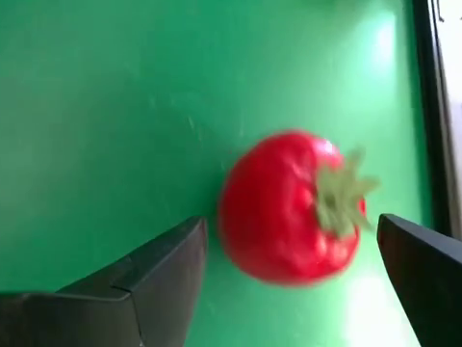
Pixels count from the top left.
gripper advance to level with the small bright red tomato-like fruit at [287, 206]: 1 cm
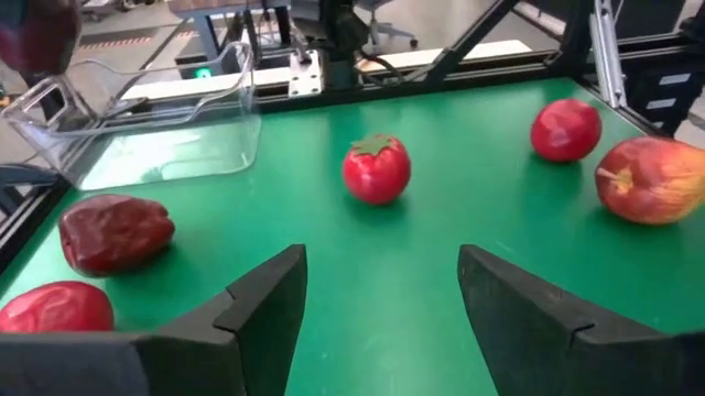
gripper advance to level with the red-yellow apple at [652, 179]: 17 cm
